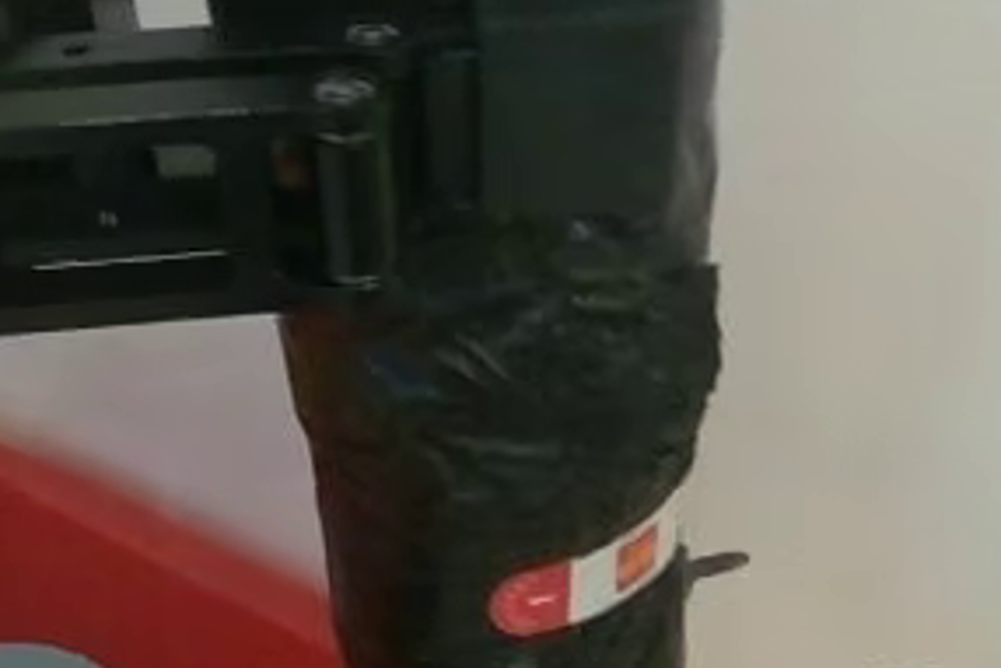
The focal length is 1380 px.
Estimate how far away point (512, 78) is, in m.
0.127
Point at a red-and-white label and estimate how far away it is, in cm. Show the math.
Location: (561, 596)
Edge pixels: (497, 624), (676, 535)
Apparent span = sqrt((676 - 497)^2 + (624 - 535)^2) = 200 px
Physical span ≈ 2.2 cm
Depth = focal length * physical span / apparent span = 1380 * 2.2 / 200 = 15.2 cm
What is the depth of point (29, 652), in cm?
29.5
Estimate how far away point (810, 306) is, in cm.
28.0
